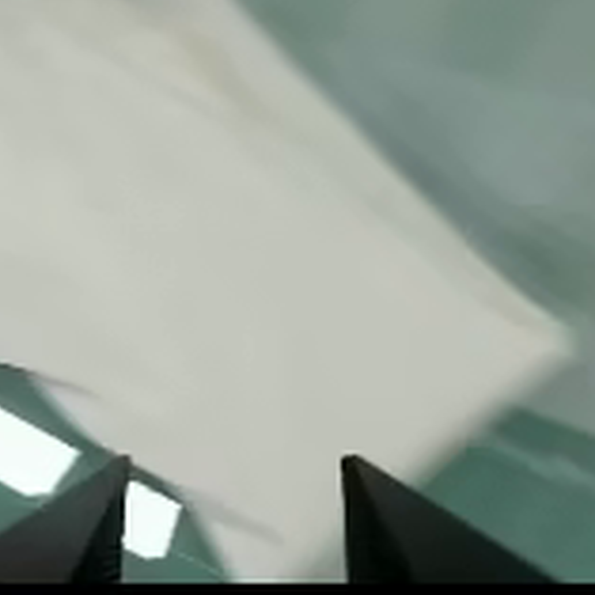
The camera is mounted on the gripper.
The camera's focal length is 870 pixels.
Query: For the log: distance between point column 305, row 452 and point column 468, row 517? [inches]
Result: I get 3.0 in.
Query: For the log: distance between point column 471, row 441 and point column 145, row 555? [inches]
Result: I get 7.9 in.
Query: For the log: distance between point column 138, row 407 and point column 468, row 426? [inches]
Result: I get 6.6 in.
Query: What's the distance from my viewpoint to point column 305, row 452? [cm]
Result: About 39.2 cm from the camera.
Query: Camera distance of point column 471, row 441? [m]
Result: Roughly 0.356 m from the viewpoint.
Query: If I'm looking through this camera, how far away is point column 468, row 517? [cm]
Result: Looks like 36.4 cm.
